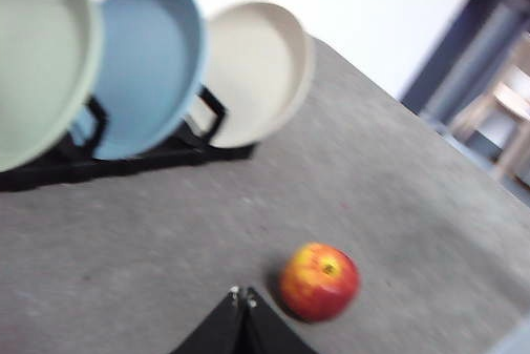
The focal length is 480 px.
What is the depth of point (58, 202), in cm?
47.6
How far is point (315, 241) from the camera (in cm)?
58.8
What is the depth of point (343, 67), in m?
1.103
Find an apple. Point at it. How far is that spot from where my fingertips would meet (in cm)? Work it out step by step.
Where the fingertips would meet: pixel (242, 303), depth ≈ 13.3 cm
Apple: pixel (319, 282), depth ≈ 44.5 cm
Forward = object depth − fingertip depth = 44.5 − 13.3 = 31.2 cm
Right of the fingertips ≈ 7.2 cm
Down from the fingertips ≈ 4.3 cm
Straight-line distance = √(forward² + right² + down²) = √(31.2² + 7.2² + 4.3²) = 32.3 cm
